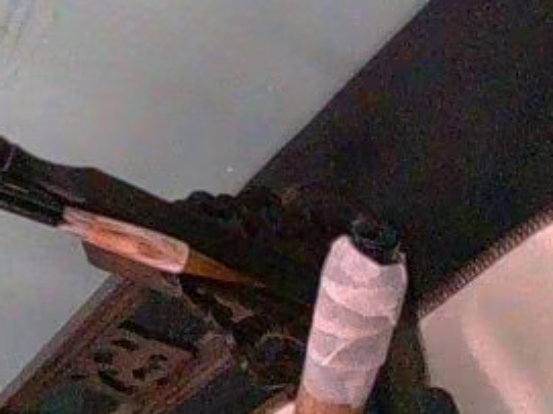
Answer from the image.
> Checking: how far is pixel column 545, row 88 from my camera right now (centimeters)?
28.9 centimeters
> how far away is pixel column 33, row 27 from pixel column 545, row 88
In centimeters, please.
23.8 centimeters
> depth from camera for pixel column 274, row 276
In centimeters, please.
25.9 centimeters
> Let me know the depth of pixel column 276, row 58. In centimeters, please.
40.4 centimeters
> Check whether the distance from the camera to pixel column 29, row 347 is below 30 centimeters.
Nope
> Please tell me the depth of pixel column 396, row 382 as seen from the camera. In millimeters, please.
271 millimeters
